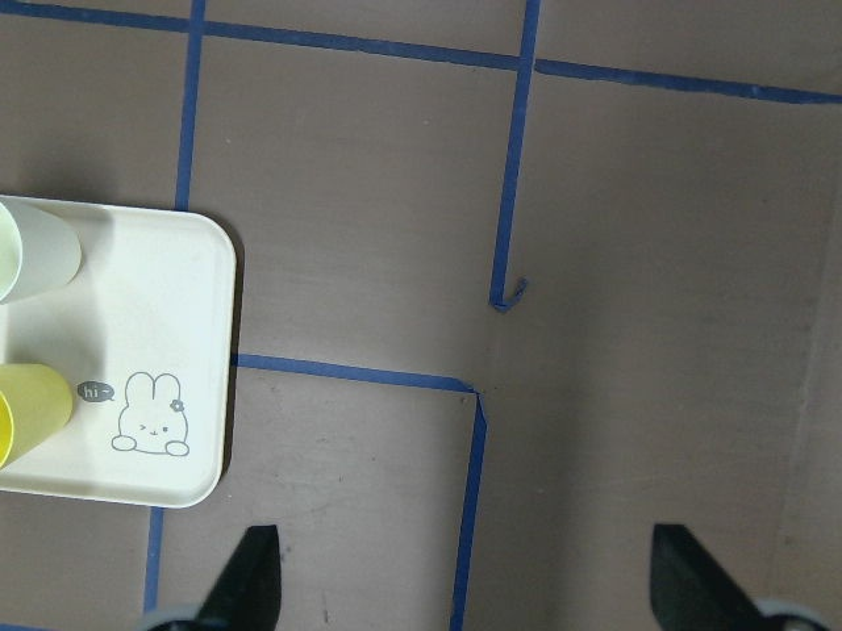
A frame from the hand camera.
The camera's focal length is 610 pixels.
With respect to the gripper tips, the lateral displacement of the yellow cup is 28.0 centimeters left.
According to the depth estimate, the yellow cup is 41.6 centimeters from the camera.
